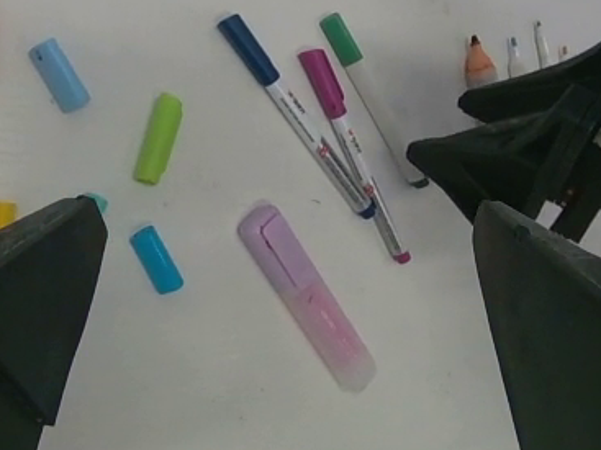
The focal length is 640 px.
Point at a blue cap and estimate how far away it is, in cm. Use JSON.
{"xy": [234, 28], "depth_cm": 32.4}
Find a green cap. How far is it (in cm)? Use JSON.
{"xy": [333, 27], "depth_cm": 36.9}
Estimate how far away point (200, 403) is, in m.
0.302
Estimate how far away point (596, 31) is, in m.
0.578
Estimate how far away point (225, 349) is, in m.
0.313
